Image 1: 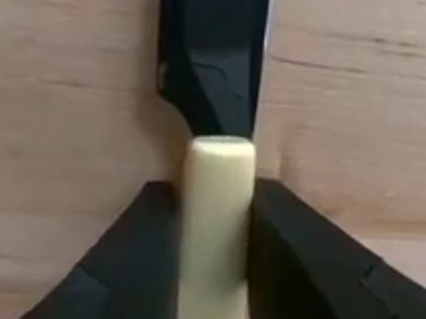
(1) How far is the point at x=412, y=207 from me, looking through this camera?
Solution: 11.8cm.
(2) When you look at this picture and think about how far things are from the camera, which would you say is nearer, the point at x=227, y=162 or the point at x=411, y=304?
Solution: The point at x=411, y=304.
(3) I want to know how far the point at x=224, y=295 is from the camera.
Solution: 10.4cm.
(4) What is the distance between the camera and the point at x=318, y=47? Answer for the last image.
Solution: 9.9cm.
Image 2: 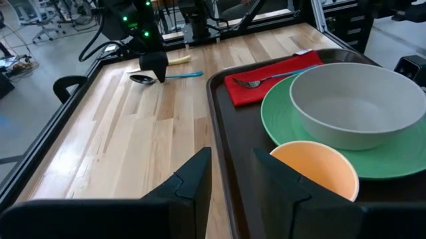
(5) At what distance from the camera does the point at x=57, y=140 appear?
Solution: 48.3cm.
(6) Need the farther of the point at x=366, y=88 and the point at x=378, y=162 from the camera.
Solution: The point at x=366, y=88.
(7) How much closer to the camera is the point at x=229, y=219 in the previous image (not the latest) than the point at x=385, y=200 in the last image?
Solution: 16.5cm.
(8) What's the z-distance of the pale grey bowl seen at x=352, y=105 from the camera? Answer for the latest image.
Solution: 37.6cm.
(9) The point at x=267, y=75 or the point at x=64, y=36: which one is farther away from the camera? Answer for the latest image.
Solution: The point at x=64, y=36.
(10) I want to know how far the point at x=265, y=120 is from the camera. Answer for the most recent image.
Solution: 35.9cm.
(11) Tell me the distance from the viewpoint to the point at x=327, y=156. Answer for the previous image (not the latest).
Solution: 10.8cm.
